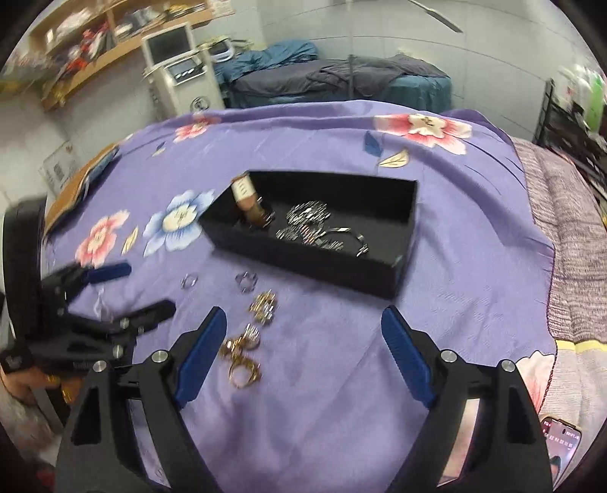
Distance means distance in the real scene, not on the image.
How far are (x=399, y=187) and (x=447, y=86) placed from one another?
103.5 centimetres

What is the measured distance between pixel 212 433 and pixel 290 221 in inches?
8.29

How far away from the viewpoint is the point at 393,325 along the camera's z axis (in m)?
0.10

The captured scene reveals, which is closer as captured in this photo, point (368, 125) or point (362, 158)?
point (362, 158)

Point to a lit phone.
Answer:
(562, 444)

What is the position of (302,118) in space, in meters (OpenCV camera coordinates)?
(0.000, -0.252, 0.413)

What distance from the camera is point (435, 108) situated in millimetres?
745

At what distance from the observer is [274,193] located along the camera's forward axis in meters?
0.28

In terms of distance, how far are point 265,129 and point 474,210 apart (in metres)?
0.43

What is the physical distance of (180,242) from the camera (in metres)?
0.27

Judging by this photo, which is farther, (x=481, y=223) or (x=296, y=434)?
(x=481, y=223)

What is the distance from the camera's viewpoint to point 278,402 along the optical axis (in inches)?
4.93

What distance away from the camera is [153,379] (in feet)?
0.18

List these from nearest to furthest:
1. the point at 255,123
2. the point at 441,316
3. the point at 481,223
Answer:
the point at 441,316, the point at 481,223, the point at 255,123

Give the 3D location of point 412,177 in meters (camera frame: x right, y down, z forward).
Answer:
(0.129, -0.080, 0.245)

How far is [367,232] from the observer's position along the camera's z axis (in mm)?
210

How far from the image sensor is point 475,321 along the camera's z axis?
4.85 inches

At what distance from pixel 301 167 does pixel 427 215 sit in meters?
0.20
